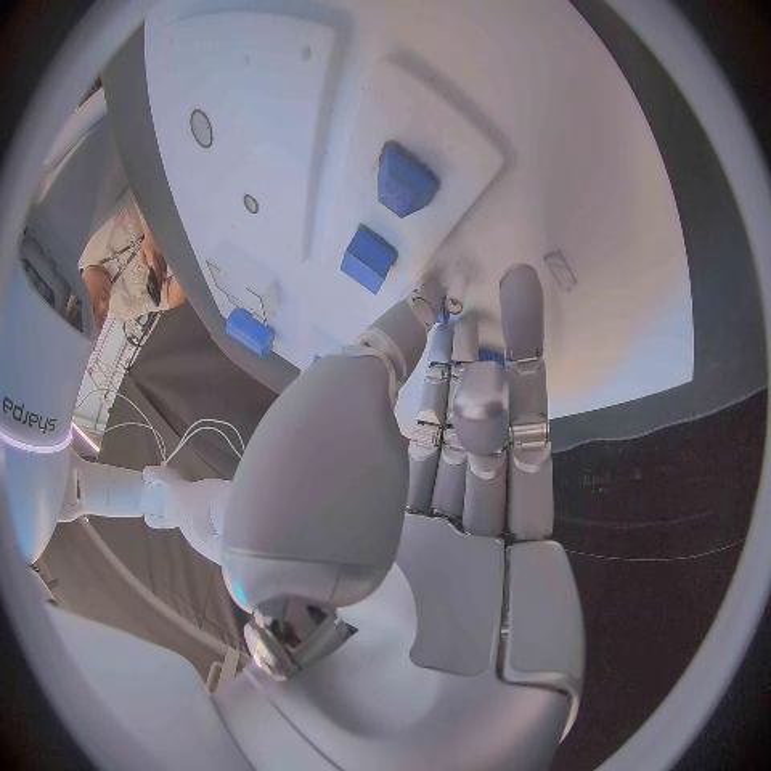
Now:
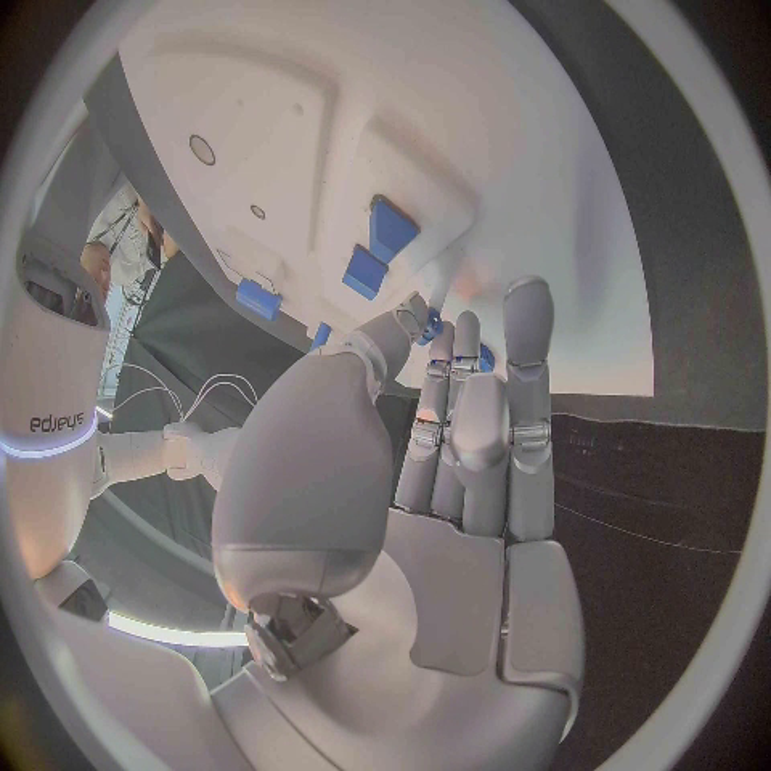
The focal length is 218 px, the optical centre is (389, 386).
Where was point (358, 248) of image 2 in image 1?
[362, 229]
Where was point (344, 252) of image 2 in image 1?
[344, 239]
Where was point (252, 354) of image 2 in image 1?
[245, 409]
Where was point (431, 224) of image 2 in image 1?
[452, 174]
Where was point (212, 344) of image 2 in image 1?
[205, 394]
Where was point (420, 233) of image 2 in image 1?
[438, 190]
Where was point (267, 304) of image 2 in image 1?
[257, 337]
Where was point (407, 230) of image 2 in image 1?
[423, 186]
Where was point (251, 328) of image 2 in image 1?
[245, 382]
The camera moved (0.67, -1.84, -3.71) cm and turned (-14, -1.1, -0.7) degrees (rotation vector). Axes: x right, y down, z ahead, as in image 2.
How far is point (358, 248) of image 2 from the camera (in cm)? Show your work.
Match in image 1: (362, 229)
Lens distortion: too large to triangulate
Depth by eye ≈ 11.3 cm
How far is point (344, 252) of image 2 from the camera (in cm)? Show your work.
Match in image 1: (344, 239)
Lens distortion: too large to triangulate
Depth by eye ≈ 12.6 cm
